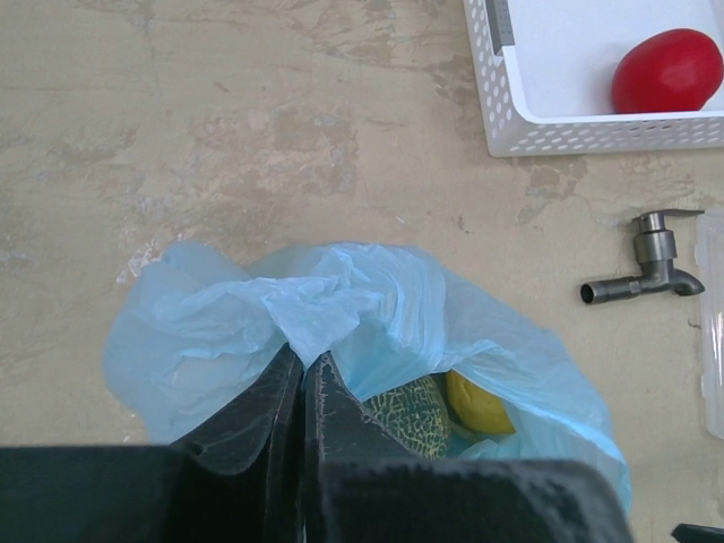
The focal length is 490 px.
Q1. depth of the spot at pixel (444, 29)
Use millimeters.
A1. 465 mm.

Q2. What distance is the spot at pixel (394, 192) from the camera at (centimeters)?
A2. 42.3 cm.

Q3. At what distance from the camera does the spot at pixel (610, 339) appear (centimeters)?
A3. 42.9 cm.

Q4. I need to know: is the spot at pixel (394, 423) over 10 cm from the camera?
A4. Yep.

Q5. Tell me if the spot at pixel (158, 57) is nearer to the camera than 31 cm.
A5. Nope.

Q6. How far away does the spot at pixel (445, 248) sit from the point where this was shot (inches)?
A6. 16.6 in.

